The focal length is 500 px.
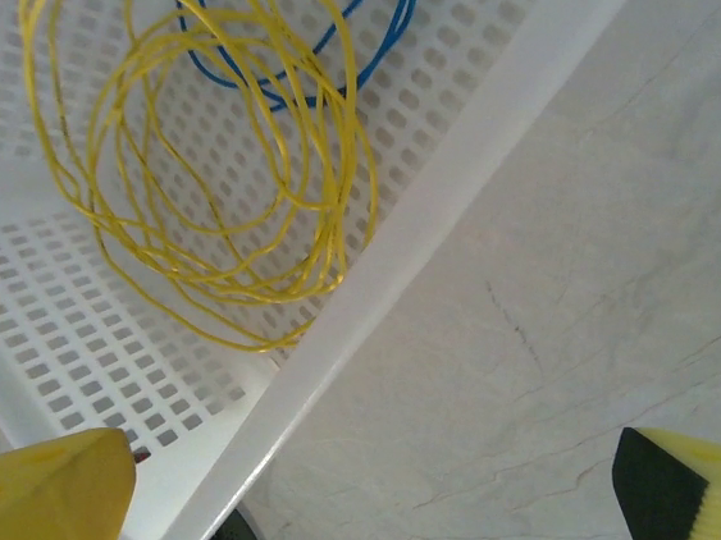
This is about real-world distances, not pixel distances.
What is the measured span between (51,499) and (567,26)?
11.6 centimetres

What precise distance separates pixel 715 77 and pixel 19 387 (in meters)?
0.314

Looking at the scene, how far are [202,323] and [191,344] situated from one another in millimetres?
15

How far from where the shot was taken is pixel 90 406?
0.252 meters

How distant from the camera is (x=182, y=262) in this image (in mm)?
281

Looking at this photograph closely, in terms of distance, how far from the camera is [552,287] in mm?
198

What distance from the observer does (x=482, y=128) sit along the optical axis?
102 millimetres

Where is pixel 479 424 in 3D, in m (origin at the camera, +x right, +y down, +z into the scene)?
(0.053, 0.069, 0.224)

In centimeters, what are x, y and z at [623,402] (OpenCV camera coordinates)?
(10.1, 5.1, 19.2)

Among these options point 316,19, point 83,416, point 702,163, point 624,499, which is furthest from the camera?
point 83,416

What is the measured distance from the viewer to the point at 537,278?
200 mm

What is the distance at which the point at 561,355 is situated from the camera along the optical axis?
0.658ft

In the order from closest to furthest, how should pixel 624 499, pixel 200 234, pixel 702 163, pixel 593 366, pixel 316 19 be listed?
pixel 624 499, pixel 702 163, pixel 593 366, pixel 316 19, pixel 200 234

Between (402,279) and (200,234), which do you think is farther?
(200,234)

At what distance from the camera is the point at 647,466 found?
0.083 m

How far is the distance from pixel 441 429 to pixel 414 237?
0.148m

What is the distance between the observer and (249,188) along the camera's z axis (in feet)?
0.862

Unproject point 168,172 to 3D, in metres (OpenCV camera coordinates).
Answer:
(-0.113, -0.058, 0.297)

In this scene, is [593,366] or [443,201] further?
[593,366]

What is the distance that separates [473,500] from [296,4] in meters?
0.243

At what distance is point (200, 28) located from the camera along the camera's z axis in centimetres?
23.9

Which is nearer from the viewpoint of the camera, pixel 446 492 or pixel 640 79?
pixel 640 79

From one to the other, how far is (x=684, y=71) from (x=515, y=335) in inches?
4.44
